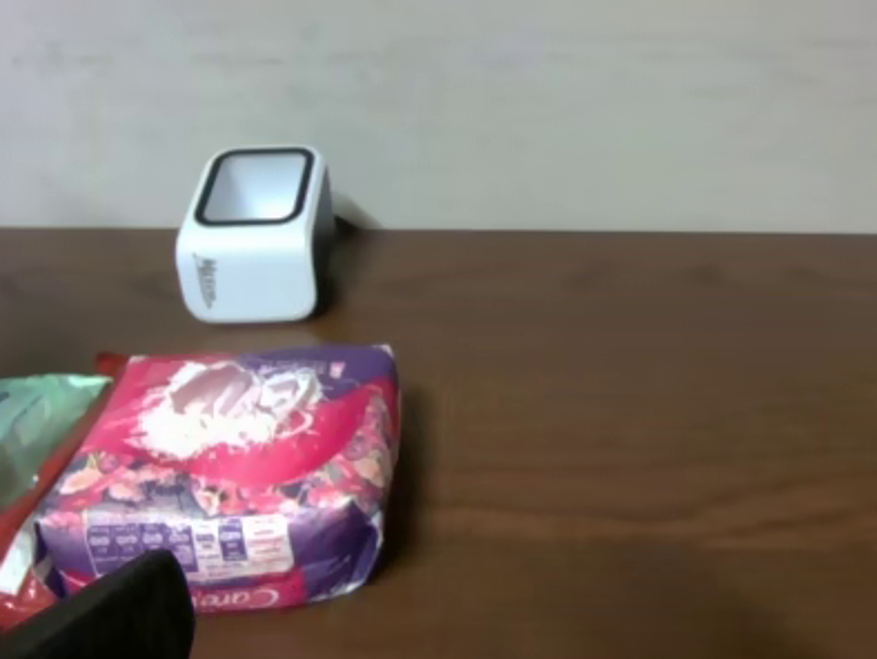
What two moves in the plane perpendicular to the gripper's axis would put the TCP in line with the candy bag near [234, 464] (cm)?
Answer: 11.6 cm left, 8.5 cm down
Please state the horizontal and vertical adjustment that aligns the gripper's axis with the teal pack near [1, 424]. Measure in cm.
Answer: 24.3 cm left, 9.7 cm down
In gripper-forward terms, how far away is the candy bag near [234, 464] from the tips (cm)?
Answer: 15.8 cm
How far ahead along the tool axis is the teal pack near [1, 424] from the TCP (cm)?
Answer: 20.5 cm
